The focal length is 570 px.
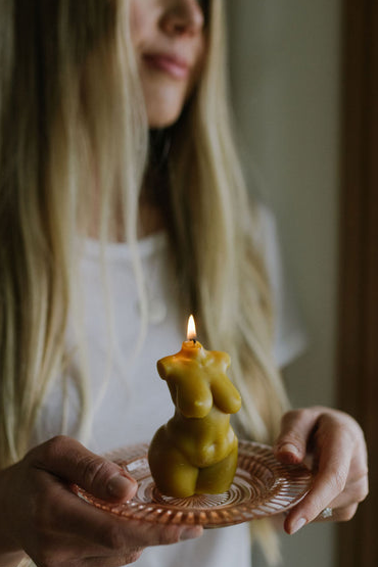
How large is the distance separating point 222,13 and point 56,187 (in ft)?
1.18

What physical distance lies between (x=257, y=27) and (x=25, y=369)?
76 cm

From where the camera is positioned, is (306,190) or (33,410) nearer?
(33,410)

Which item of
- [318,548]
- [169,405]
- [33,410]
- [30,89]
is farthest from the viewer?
[318,548]

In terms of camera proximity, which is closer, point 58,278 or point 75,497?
point 75,497

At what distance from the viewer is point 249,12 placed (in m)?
1.06

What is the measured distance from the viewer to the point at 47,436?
0.67 m

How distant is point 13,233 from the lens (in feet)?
2.42

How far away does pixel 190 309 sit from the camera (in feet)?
2.53

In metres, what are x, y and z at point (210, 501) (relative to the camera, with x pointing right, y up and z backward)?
(0.02, -0.17, -0.44)

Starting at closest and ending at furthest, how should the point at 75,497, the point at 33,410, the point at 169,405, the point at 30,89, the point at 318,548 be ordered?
the point at 75,497, the point at 169,405, the point at 33,410, the point at 30,89, the point at 318,548

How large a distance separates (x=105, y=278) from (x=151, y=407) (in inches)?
7.3

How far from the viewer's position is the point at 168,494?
45cm

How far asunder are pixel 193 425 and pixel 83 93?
0.51m

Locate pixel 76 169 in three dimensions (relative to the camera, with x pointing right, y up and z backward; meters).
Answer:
(-0.15, 0.15, -0.75)

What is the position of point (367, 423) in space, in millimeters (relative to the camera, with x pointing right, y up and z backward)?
(268, -210, -843)

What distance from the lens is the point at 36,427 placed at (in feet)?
2.18

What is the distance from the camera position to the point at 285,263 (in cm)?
99

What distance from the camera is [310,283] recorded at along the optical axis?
961mm

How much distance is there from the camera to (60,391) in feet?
2.21

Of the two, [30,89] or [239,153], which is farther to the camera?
[239,153]

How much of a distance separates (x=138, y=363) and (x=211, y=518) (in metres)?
0.34

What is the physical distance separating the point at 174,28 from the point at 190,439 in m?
0.55
